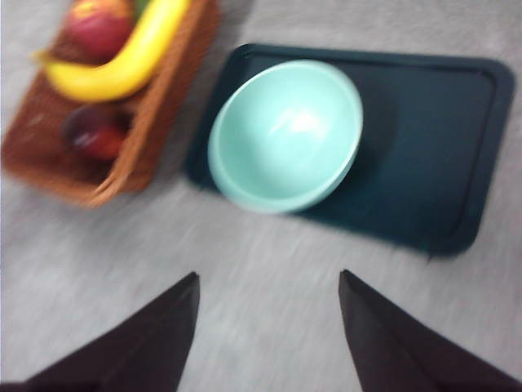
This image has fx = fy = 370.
Side of the flat black tray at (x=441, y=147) with respect to the end effector: left or right?
right
gripper-frame offset to the round green bowl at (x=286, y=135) in meters?
right by 0.017, up by 0.000, forward by 0.232
Estimate the distance between the camera and the flat black tray. [meters] Number only.
0.290
